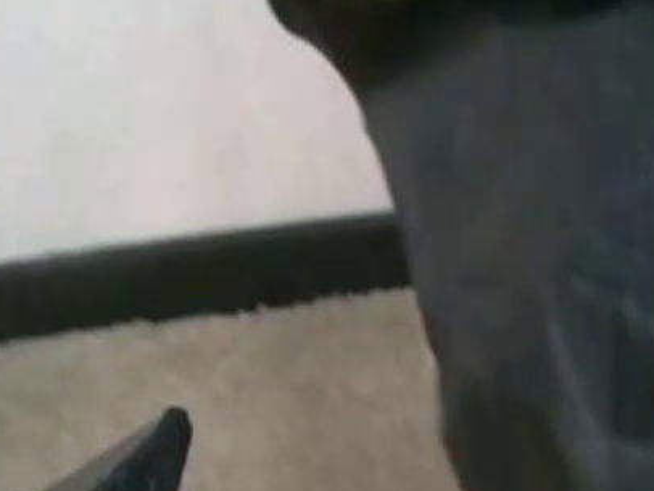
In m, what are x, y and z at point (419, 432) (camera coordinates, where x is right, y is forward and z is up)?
(0.065, 0.531, -0.096)

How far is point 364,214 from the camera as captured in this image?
0.589 metres

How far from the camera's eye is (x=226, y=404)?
562 mm

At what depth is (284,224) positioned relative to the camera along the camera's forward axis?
0.592 meters

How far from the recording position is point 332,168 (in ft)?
1.876

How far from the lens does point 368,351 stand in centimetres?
58.0

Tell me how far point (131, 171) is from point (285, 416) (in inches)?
6.47

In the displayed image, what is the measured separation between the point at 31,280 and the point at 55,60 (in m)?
0.135

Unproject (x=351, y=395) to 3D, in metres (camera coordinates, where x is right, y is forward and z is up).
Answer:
(0.020, 0.556, -0.080)

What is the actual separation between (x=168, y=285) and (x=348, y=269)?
13.3 cm

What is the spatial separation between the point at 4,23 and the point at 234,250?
180 mm

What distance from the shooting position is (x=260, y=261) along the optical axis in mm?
598

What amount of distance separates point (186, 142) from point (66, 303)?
13.7 cm

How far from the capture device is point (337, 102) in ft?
1.786

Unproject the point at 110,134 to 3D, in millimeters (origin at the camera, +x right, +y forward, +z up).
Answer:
(-140, 555, 54)

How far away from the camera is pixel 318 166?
57.2 centimetres

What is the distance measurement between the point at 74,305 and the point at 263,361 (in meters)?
0.144

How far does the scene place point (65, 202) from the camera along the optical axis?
579 millimetres
